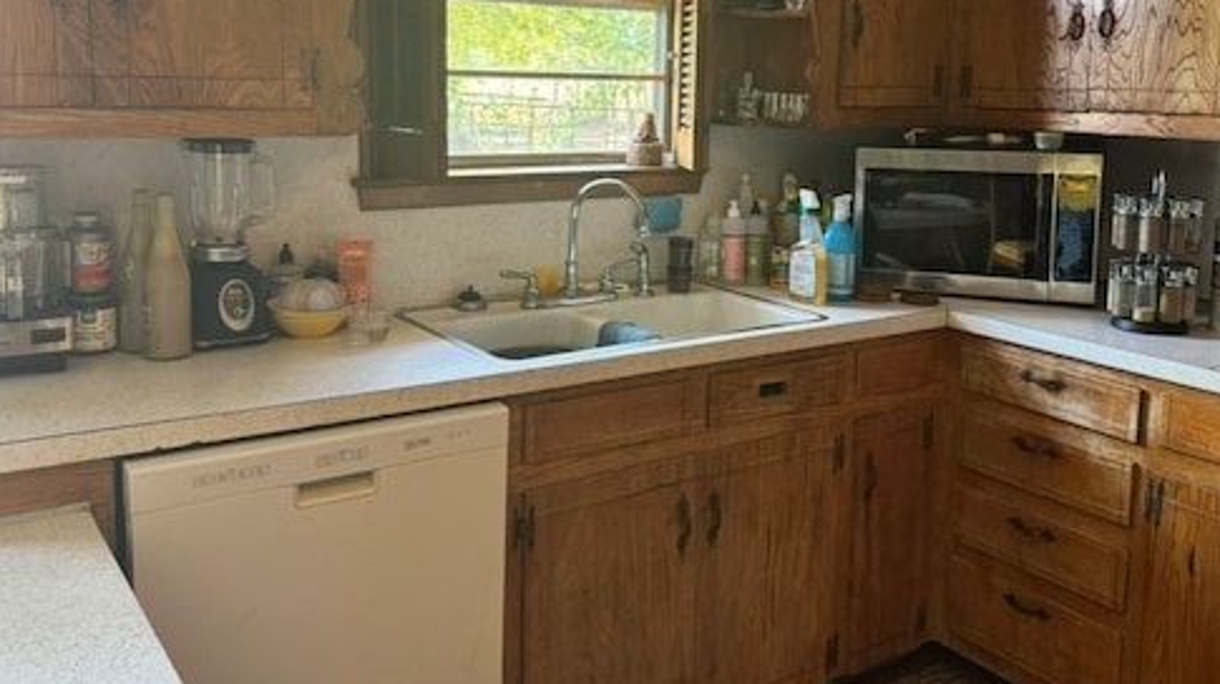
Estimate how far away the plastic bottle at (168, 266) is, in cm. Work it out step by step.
Opposite edges: (163, 194), (169, 360)
Real size ≈ 30.5 cm
Size in pixels = √((169 - 163)² + (360 - 194)²) = 166 px
Focal length ≈ 1090 px
Depth = focal length × real size / size in pixels = 1090 × 30.5 / 166 = 200.3 cm
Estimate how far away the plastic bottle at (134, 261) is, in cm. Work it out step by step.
Opposite edges: (140, 188), (128, 352)
Real size ≈ 30.7 cm
Size in pixels = √((140 - 128)² + (352 - 188)²) = 164 px
Depth = focal length × real size / size in pixels = 1090 × 30.7 / 164 = 204.0 cm
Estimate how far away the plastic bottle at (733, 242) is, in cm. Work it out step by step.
Opposite edges: (733, 199), (733, 285)
Real size ≈ 22.9 cm
Size in pixels = 285 - 199 = 86 px
Depth = focal length × real size / size in pixels = 1090 × 22.9 / 86 = 290.2 cm
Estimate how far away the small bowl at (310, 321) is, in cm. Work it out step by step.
Opposite edges: (273, 319), (347, 319)
Real size ≈ 14.9 cm
Size in pixels = 347 - 273 = 74 px
Depth = focal length × real size / size in pixels = 1090 × 14.9 / 74 = 219.5 cm
